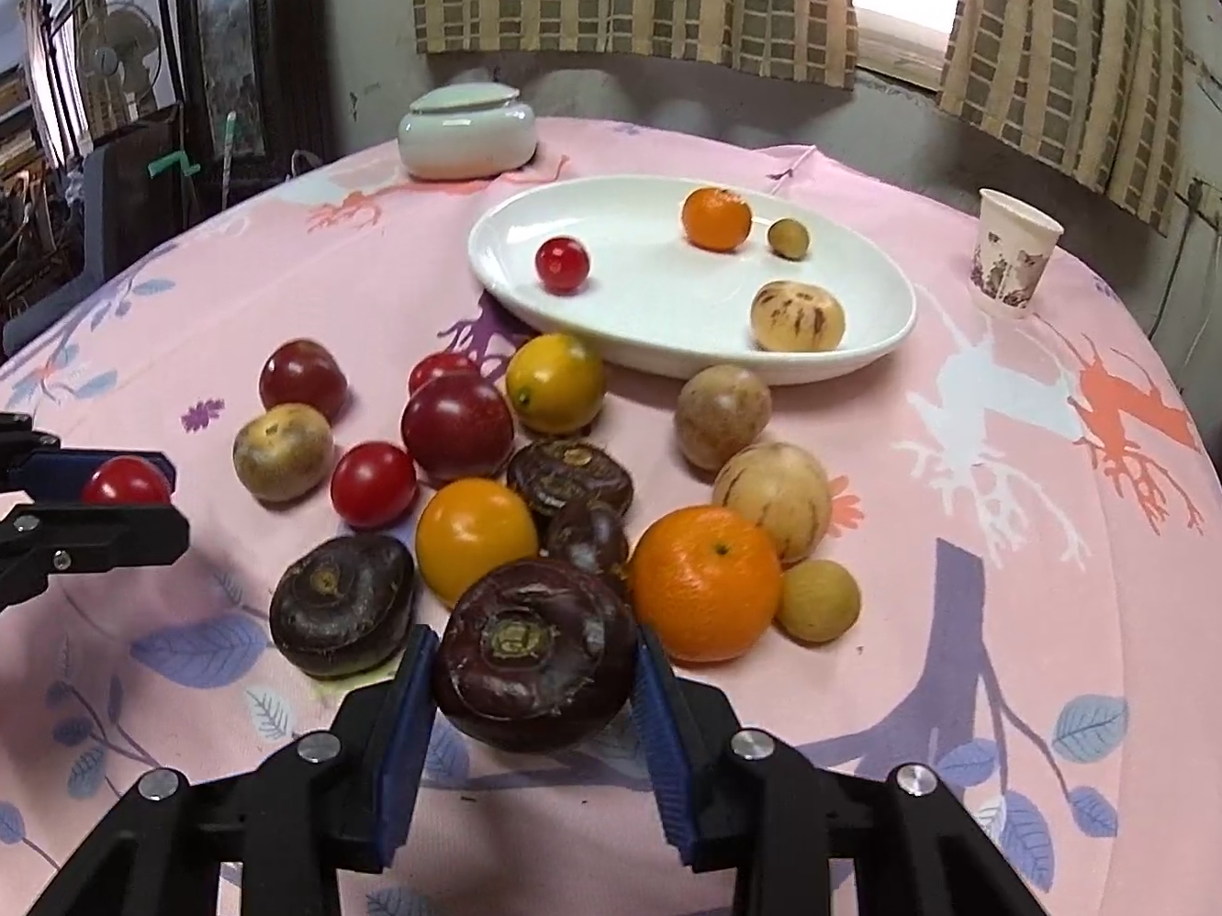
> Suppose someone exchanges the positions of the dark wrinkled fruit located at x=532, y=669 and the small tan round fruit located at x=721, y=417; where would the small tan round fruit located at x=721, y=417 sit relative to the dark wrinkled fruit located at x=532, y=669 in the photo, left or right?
left
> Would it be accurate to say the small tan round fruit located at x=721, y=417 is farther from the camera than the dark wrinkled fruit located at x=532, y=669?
yes
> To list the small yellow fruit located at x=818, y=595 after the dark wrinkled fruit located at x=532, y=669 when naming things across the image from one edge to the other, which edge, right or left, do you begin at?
left
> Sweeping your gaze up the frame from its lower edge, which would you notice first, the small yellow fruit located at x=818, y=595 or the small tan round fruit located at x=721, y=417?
the small yellow fruit
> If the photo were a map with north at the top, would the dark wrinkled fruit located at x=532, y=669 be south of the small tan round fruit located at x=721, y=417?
yes
